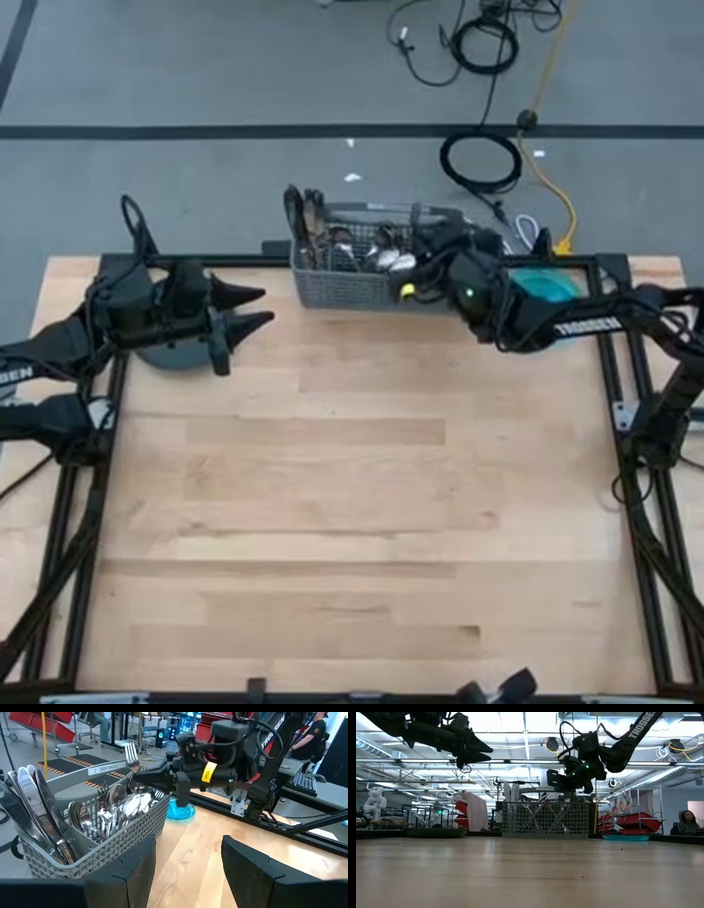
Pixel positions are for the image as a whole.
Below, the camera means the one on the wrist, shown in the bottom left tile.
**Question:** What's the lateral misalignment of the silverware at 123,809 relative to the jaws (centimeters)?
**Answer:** Estimate: 11.0 cm to the left.

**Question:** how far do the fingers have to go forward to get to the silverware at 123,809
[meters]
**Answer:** The silverware at 123,809 is 0.220 m ahead.

